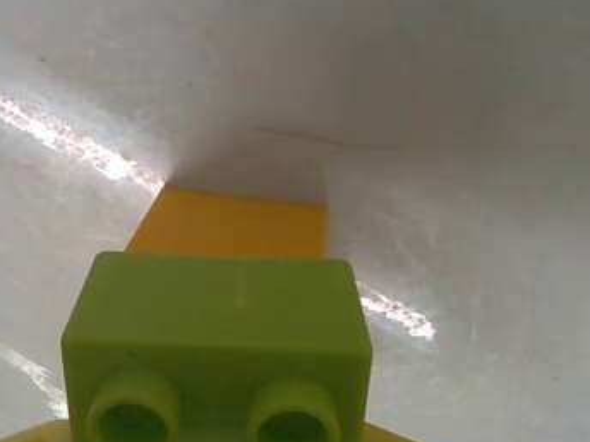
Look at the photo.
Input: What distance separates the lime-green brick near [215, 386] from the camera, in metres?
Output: It's 0.068 metres away.
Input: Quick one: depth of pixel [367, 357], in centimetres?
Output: 6.8 centimetres or so.
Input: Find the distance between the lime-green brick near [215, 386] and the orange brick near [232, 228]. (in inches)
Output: Approximately 2.0 inches.
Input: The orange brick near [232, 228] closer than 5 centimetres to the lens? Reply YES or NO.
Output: NO
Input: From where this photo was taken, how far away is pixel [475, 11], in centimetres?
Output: Approximately 10.7 centimetres.
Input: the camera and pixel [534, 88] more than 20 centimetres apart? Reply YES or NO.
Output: NO
